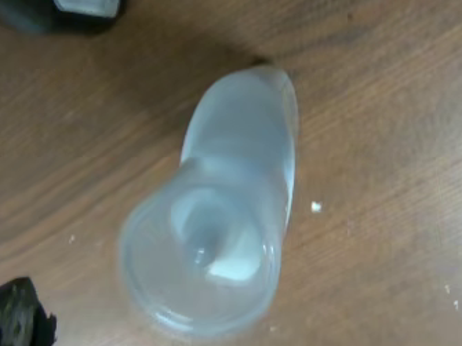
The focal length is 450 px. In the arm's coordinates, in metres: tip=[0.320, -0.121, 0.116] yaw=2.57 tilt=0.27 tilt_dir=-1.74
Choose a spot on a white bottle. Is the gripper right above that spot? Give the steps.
White bottle: at (202, 235)
Spot straight below the gripper: (255, 298)
Gap right in the image ~ -0.011 m
Gap up in the image ~ 0.014 m
Image right, in the arm's axes = (cos(yaw), sin(yaw)) = (cos(2.57), sin(2.57)) = (-0.841, 0.541)
Image up, in the arm's axes = (-sin(yaw), cos(yaw)) = (-0.541, -0.841)
Move = gap right * image right + gap up * image up = -0.011 * (-0.841, 0.541) + 0.014 * (-0.541, -0.841) = (0.002, -0.018) m
New position = tip + move = (0.320, -0.121) + (0.002, -0.018) = (0.322, -0.139) m
Length of the move = sqrt(0.002**2 + (-0.018)**2) = 0.018 m
Lined up (within 0.02 m)? 0.018 < 0.02, so yes
